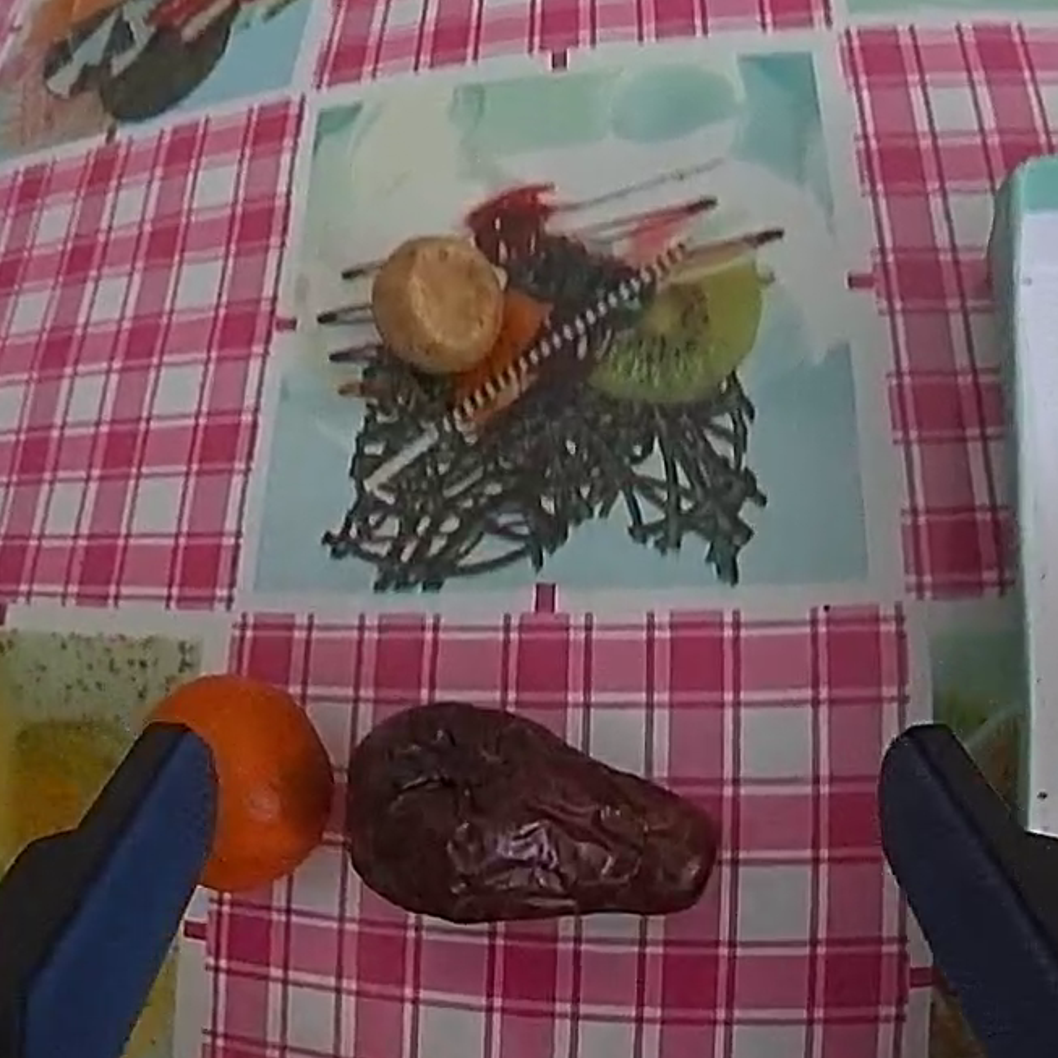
longest side of the dark wrinkled avocado seen at (x=477, y=817): 5.3 cm
depth to the dark wrinkled avocado seen at (x=477, y=817): 13.4 cm
